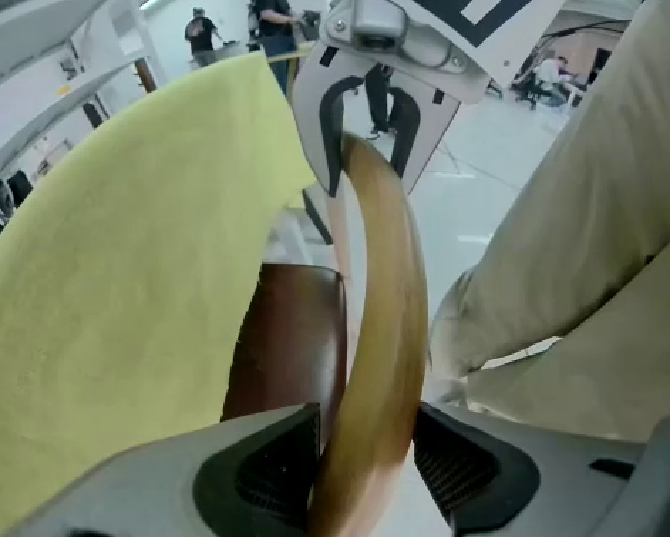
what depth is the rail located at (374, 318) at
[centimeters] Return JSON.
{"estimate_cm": 8.5}

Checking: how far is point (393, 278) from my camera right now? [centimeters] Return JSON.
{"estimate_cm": 9.1}

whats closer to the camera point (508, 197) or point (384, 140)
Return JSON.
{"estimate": "point (508, 197)"}

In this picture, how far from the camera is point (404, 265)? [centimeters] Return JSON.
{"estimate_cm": 9.3}

